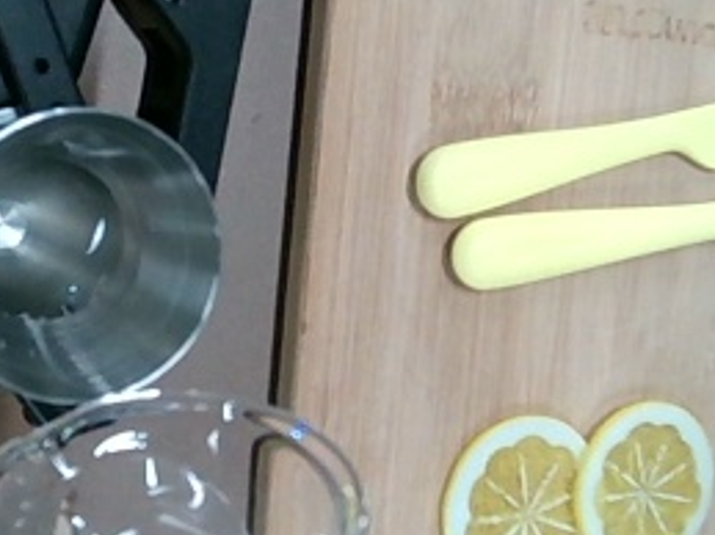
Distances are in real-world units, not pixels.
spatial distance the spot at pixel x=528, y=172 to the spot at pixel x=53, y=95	179 millimetres.
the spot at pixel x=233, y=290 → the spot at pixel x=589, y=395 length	122 millimetres.
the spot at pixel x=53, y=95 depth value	183 millimetres.
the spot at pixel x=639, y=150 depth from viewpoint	344 millimetres.
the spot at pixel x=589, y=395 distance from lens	354 millimetres.
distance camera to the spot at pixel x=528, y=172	328 millimetres.
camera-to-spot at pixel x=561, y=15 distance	335 millimetres.
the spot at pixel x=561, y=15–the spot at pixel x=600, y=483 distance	149 millimetres.
